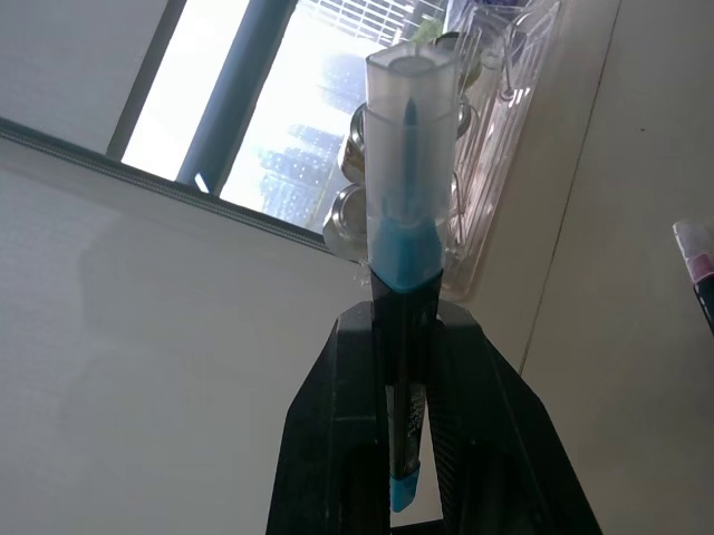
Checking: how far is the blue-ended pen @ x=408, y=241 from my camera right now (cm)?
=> 7.1 centimetres.
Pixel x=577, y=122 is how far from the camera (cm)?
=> 27.1 centimetres.
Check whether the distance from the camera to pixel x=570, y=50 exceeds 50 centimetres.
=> No.
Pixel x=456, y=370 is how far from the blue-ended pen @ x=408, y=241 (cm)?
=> 2.2 centimetres.
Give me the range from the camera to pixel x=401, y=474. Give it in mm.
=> 100 millimetres.
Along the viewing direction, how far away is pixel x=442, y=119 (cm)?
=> 6.5 centimetres.
